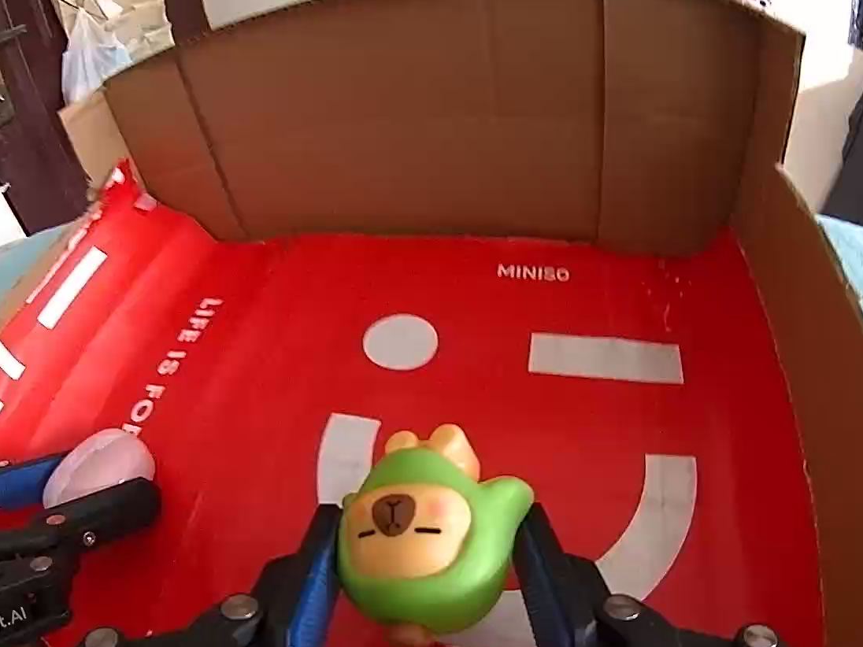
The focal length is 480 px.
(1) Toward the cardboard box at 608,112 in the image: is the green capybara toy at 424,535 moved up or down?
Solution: Up
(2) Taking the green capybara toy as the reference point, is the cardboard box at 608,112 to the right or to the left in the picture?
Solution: Right
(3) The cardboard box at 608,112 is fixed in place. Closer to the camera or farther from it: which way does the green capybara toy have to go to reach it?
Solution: Farther
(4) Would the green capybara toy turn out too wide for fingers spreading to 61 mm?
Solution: No
